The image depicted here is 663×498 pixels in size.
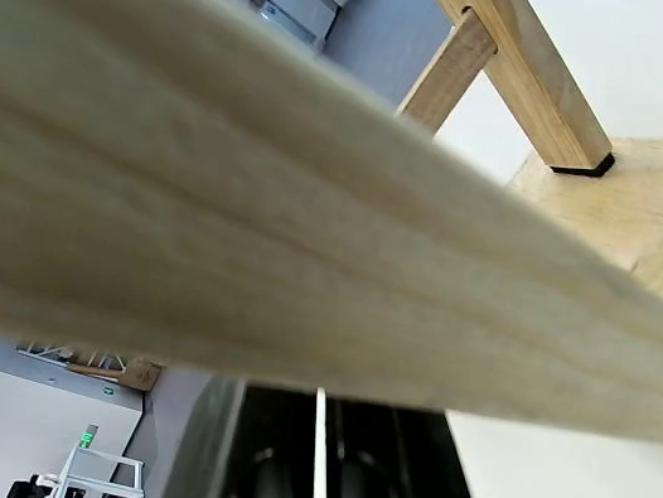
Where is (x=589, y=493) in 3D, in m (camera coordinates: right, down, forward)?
(0.125, 0.119, 0.181)

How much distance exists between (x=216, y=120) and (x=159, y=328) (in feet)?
0.08

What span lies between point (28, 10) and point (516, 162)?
0.36 m

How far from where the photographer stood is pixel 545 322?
6.3 centimetres

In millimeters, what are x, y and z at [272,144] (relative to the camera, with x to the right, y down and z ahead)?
(-6, -11, 39)

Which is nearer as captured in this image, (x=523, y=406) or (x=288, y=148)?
(x=288, y=148)

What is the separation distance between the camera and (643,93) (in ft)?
0.86

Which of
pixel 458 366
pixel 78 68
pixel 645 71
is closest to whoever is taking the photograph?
pixel 78 68

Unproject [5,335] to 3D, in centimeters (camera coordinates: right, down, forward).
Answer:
(-3.2, 0.8, 3.7)

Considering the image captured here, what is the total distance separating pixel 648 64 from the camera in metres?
0.27

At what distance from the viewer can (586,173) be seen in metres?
0.27

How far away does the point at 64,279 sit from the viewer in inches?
1.48

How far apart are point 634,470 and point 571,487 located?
0.03 meters

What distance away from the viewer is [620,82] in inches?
11.19

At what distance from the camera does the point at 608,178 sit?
0.836 ft

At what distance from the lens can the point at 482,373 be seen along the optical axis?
61 mm

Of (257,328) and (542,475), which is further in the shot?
(542,475)

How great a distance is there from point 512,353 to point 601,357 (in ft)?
0.08

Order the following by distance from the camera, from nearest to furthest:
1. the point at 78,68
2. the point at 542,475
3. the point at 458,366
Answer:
1. the point at 78,68
2. the point at 458,366
3. the point at 542,475

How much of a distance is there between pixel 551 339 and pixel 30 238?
74mm

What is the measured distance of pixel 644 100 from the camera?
260mm

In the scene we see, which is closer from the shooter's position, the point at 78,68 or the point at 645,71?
the point at 78,68

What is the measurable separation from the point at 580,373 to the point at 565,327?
1.4 cm
